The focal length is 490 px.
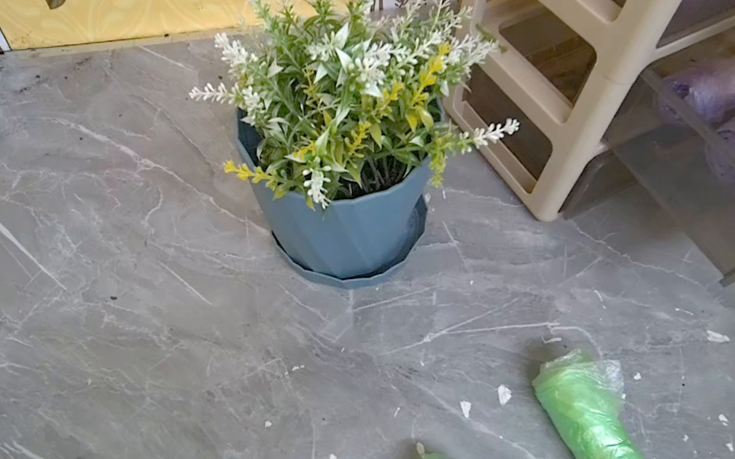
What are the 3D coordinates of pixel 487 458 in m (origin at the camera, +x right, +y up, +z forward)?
(0.079, -0.145, 0.333)

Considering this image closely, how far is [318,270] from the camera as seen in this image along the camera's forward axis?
375 millimetres

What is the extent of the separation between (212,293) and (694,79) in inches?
14.35

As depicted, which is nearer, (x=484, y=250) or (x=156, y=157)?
(x=484, y=250)

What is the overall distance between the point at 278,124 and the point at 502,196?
244 mm

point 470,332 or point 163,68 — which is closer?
point 470,332

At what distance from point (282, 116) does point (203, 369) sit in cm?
18.8

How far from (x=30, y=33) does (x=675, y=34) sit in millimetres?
625

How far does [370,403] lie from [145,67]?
1.372 ft

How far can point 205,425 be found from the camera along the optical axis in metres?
0.329

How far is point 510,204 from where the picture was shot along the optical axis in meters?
0.447

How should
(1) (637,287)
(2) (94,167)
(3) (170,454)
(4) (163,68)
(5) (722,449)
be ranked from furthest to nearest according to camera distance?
(4) (163,68), (2) (94,167), (1) (637,287), (5) (722,449), (3) (170,454)

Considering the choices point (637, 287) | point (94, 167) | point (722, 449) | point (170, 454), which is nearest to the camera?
point (170, 454)

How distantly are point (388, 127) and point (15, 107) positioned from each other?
0.440 m

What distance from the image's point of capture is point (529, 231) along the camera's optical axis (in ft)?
1.418

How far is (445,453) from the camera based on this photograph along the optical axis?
0.332 meters

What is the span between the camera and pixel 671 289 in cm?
40.9

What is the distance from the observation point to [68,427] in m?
0.321

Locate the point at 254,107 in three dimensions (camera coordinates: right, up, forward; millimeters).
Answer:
(-64, 63, 271)

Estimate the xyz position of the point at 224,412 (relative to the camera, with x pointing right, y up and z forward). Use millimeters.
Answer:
(-103, -123, 334)

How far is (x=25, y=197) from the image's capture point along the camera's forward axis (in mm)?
424

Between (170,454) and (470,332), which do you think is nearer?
(170,454)

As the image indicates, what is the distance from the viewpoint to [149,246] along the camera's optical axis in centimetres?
40.3
